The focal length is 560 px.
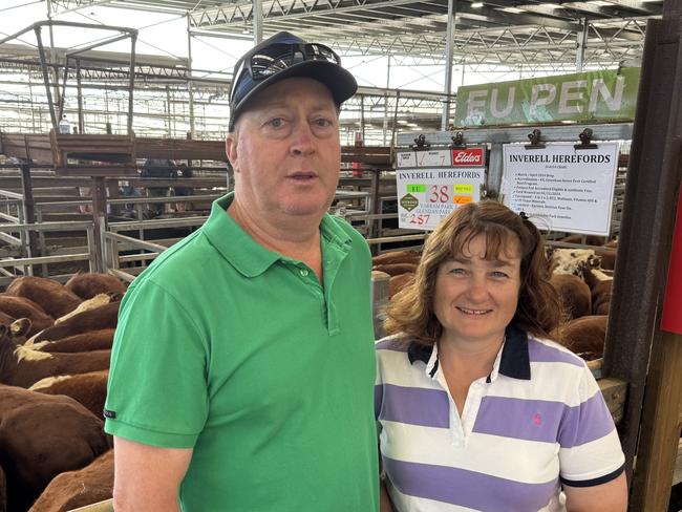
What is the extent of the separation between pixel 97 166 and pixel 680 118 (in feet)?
17.8

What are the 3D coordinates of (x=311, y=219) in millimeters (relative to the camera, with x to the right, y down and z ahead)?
(-68, -83, 1278)

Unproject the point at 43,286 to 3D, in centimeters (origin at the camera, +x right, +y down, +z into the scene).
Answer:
(-297, 31, 559)

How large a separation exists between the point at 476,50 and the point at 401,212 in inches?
920

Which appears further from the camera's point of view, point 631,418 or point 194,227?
point 194,227

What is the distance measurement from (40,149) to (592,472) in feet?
19.7

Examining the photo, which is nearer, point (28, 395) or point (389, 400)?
point (389, 400)

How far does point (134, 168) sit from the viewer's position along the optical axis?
19.6 feet

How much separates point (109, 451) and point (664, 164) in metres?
2.67

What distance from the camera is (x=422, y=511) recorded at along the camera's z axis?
150 cm

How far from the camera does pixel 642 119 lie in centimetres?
170

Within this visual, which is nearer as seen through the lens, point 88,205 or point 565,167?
point 565,167

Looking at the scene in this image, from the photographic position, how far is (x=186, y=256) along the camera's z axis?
1.12m

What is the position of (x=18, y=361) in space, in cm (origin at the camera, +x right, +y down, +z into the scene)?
(-222, 73, 385)

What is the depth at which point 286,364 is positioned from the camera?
45.4 inches

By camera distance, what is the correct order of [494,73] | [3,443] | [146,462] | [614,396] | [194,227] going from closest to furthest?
[146,462] → [614,396] → [3,443] → [194,227] → [494,73]

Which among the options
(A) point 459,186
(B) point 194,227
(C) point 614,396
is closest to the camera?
(C) point 614,396

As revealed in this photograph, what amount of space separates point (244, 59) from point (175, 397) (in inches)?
28.8

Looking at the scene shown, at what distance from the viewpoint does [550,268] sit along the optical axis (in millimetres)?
1717

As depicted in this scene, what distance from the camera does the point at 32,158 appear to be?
603 centimetres

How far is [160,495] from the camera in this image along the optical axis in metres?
1.02

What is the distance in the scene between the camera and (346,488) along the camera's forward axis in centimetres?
127

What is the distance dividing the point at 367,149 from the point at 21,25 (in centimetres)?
1605
